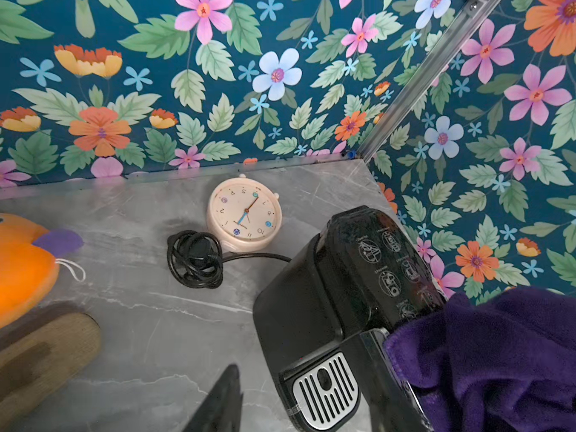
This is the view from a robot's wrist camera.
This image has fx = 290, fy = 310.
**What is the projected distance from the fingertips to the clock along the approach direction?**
About 379 millimeters, forward only.

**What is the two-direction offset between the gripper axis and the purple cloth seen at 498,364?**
The alignment correction needed for the purple cloth seen at 498,364 in the gripper frame is 115 millimeters right and 68 millimeters down.

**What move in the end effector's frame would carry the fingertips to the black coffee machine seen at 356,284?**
Using the gripper's own axes, the move from the fingertips to the black coffee machine seen at 356,284 is 42 millimeters right, 85 millimeters down and 146 millimeters forward.

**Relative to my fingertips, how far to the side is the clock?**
115 millimeters left.

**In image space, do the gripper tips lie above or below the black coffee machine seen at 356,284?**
The gripper tips appear below the black coffee machine seen at 356,284 in the image.

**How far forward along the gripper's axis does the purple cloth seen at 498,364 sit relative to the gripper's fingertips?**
55 millimeters in the pointing direction.

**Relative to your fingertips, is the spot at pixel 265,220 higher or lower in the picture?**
The spot at pixel 265,220 is higher in the picture.

